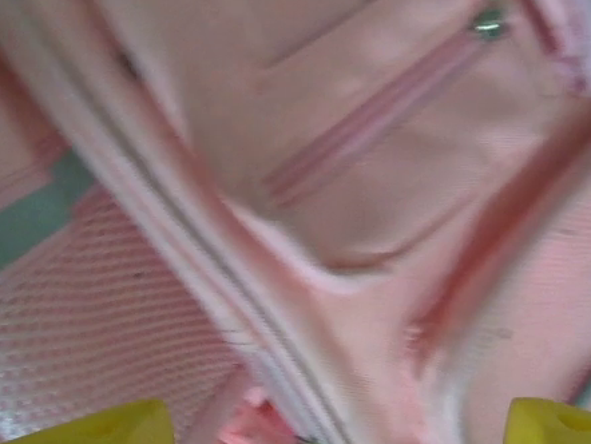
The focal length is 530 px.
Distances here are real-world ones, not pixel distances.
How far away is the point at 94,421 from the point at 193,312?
0.064m

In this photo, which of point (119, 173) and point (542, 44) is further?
point (542, 44)

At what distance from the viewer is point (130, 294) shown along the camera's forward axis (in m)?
0.137

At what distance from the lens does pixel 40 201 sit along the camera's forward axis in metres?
0.120

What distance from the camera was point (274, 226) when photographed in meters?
0.130

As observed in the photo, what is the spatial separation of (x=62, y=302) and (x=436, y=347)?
0.103m

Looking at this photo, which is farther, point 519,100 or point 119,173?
point 519,100

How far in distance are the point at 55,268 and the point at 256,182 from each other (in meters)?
0.050

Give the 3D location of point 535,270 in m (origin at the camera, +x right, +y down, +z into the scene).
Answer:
(0.078, 0.016, 0.166)

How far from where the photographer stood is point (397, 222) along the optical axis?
14.6 centimetres

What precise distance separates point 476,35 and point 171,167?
0.107 meters

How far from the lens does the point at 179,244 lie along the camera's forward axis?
0.131 metres

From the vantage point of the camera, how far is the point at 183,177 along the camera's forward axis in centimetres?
12.7

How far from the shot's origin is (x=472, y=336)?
154mm

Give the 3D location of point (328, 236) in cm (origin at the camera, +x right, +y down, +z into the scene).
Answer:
(0.9, 0.4, 13.6)

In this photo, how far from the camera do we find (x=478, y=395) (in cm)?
16.1

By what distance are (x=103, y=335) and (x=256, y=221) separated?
0.047 metres

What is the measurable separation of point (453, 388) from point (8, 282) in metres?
0.120

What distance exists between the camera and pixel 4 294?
11.7 cm

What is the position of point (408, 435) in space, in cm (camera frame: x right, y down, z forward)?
(3.8, 7.2, 17.4)
